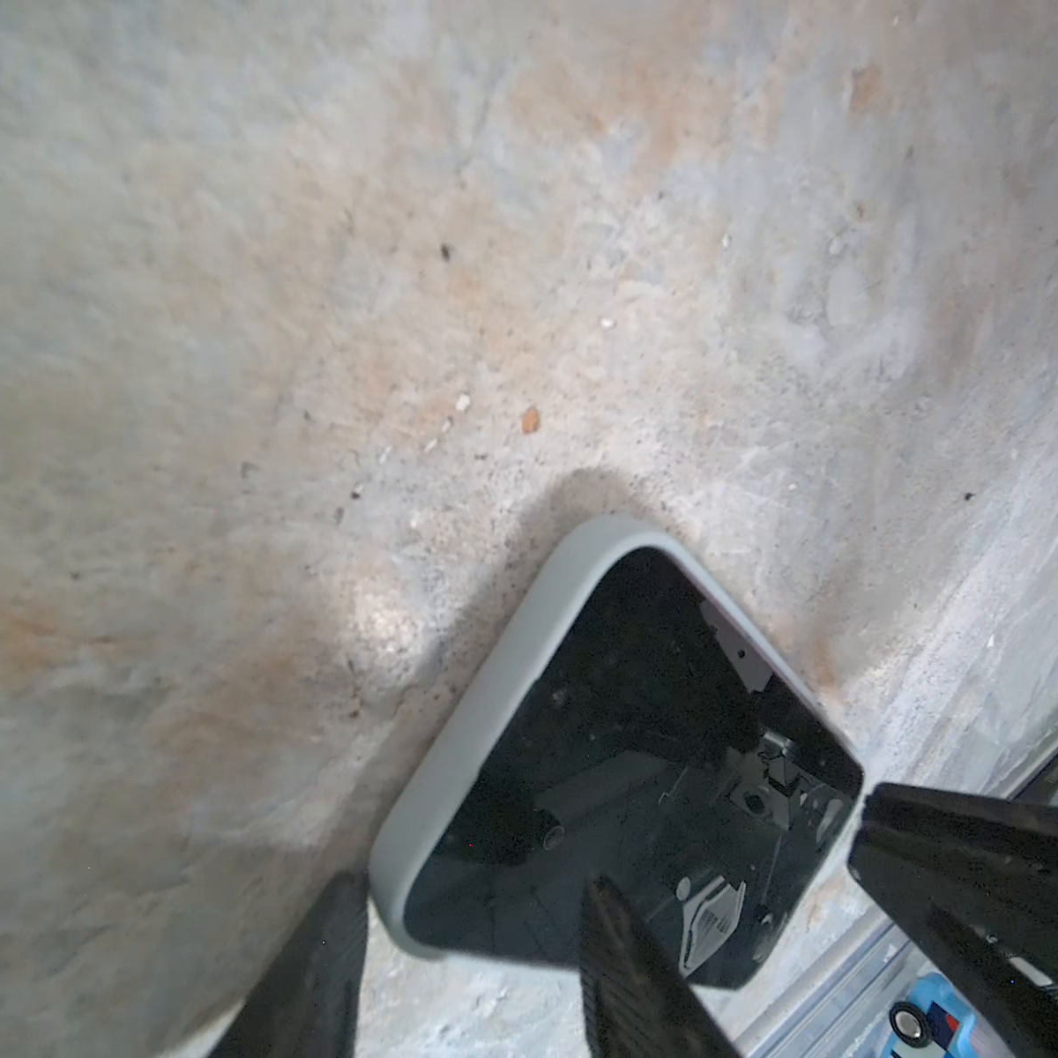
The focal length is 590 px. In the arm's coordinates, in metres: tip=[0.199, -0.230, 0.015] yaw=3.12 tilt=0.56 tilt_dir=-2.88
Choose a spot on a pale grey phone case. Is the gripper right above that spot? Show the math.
Pale grey phone case: at (463, 719)
Going straight down, the gripper lands at: (464, 900)
Error right in the image ≈ 0.002 m
Error up in the image ≈ 0.028 m
Image right, in the arm's axes = (cos(yaw), sin(yaw)) = (cos(3.12), sin(3.12)) = (-1.000, 0.022)
Image up, in the arm's axes = (-sin(yaw), cos(yaw)) = (-0.022, -1.000)
Move = error right · image right + error up · image up = 0.002 · (-1.000, 0.022) + 0.028 · (-0.022, -1.000) = (-0.003, -0.028) m
New position = tip + move = (0.199, -0.230) + (-0.003, -0.028) = (0.196, -0.258) m
Distance to move = √((-0.003)² + (-0.028)²) = 0.028 m
Lined up (within 0.02 m)? 0.028 ≥ 0.02, so no
